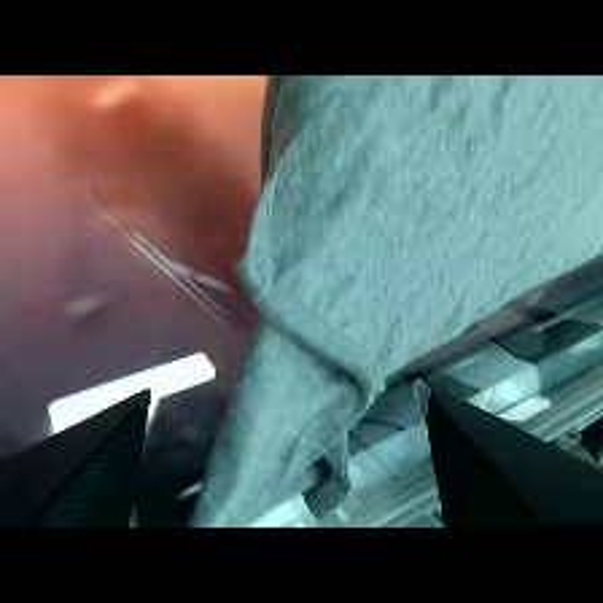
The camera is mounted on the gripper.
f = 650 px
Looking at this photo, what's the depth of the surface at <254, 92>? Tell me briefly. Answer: Somewhere near 10.5 inches.
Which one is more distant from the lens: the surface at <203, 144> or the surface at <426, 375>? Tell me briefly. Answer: The surface at <426, 375>, by depth.
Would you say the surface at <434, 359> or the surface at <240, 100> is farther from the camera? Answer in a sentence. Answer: It's the surface at <434, 359>.
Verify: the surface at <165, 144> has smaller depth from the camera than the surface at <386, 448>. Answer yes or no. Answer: Yes.
